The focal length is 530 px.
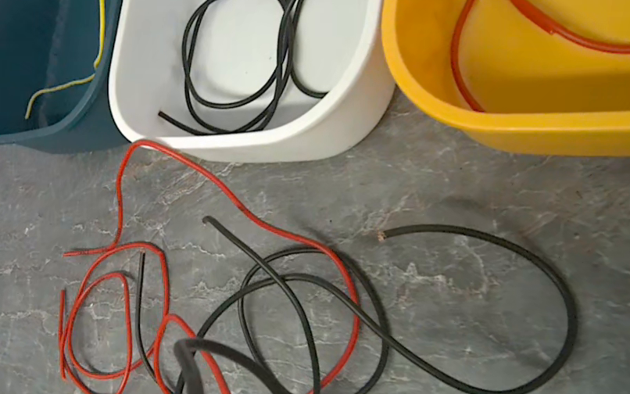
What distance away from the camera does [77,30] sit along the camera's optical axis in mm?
434

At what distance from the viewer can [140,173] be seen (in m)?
0.36

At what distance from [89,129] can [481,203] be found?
23.6 centimetres

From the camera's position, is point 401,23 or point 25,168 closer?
point 401,23

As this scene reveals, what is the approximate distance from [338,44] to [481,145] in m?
0.10

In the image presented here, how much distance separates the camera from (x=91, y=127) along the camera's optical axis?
33.0cm

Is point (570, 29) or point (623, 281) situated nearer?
point (623, 281)

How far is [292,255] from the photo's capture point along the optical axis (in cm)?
29.7

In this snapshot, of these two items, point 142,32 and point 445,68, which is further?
point 142,32

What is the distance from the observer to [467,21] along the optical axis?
11.12 inches

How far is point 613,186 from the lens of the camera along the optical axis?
24.6 centimetres

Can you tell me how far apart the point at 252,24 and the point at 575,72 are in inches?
7.09

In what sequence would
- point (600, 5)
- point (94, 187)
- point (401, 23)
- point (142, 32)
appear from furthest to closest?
1. point (94, 187)
2. point (142, 32)
3. point (600, 5)
4. point (401, 23)

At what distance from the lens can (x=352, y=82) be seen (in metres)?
0.23

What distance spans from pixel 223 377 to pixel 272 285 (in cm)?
5.8

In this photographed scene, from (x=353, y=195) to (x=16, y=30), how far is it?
324 mm

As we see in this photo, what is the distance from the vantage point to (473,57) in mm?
277

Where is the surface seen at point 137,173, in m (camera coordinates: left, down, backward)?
(0.130, -0.017, -0.366)

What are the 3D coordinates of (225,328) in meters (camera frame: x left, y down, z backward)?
(0.054, 0.073, -0.304)

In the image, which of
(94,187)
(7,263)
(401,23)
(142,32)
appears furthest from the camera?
(7,263)

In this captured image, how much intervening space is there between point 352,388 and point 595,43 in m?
0.17

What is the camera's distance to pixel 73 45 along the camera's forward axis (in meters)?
0.43

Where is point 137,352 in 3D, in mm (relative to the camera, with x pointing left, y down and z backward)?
(118, 96, -327)
